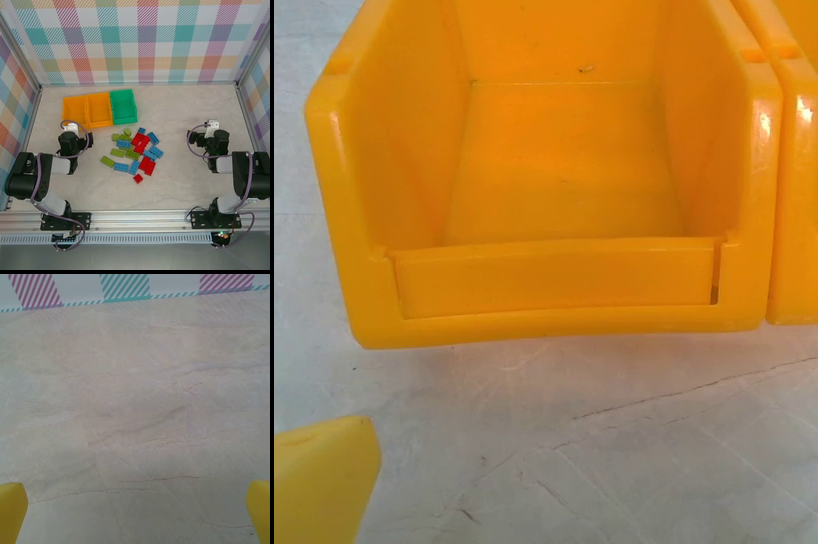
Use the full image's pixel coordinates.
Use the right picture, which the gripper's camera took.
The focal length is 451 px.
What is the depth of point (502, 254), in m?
0.124
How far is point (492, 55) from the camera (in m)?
0.230
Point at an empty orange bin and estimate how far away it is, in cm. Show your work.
Position in the image: (547, 280)
Endpoints: (318, 171), (776, 171)
Size in pixels = 776 - 318 = 458 px
Actual size: about 11.9 cm
Depth = focal length * actual size / size in pixels = 451 * 11.9 / 458 = 11.7 cm
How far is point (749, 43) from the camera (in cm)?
12.8
